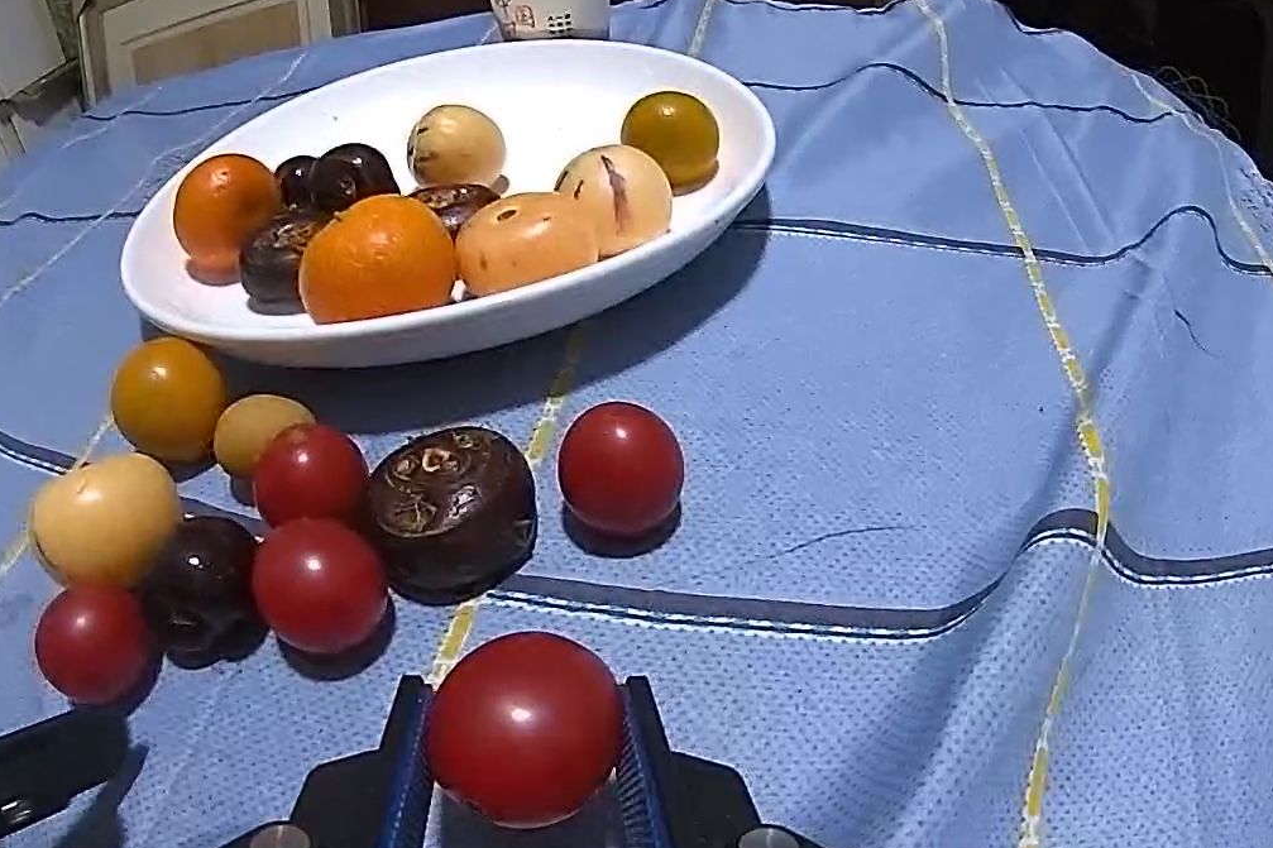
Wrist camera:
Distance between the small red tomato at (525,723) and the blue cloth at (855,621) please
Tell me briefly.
Roughly 3.6 in in a straight line.
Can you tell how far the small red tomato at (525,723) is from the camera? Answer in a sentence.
The small red tomato at (525,723) sits about 4.1 in away.
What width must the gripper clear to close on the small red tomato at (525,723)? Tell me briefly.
Best guess: 1.1 in.
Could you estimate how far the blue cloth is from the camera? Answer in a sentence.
Its depth is about 6.3 in.
